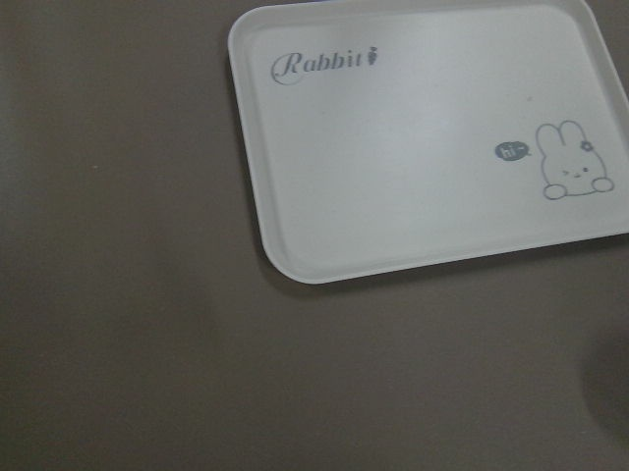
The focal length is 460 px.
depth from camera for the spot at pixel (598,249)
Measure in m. 0.34 m
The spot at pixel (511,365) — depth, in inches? 12 in
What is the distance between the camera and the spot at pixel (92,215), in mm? 313 mm
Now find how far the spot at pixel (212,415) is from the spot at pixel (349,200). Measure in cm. 17 cm
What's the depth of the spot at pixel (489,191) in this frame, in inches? 14 in
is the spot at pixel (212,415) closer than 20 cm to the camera no
